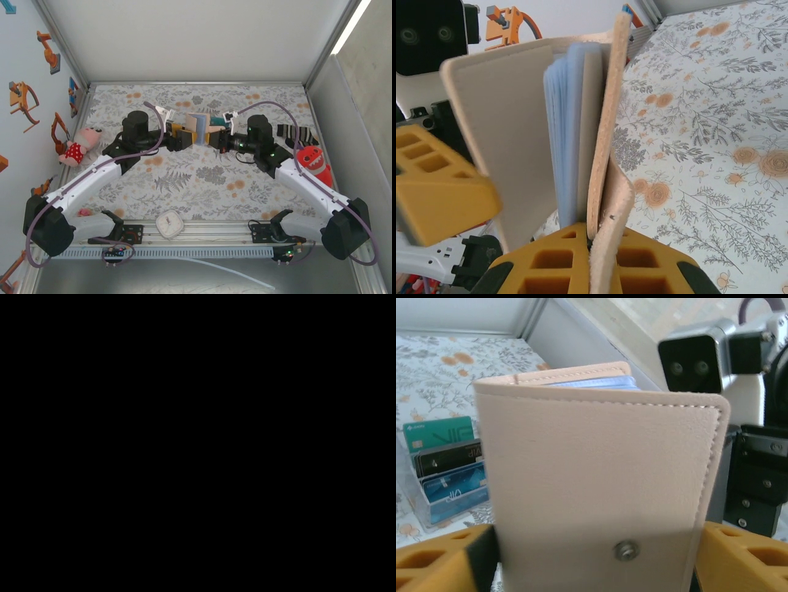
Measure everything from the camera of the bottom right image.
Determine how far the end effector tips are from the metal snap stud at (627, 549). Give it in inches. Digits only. 0.7
